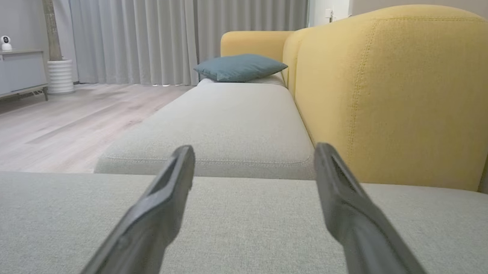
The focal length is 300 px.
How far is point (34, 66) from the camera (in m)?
2.726
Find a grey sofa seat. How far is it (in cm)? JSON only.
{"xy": [229, 118], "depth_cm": 90.9}
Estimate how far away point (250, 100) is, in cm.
120.0
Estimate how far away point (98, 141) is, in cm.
178.6
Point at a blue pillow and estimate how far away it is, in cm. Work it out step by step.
Position in the image: (245, 67)
Edge pixels: (199, 73), (283, 63)
Size in pixels = sqrt((283 - 199)**2 + (73 - 63)**2) = 85 px
Real size ~ 53.5 cm
Depth = focal length * real size / size in pixels = 300 * 53.5 / 85 = 188.8 cm
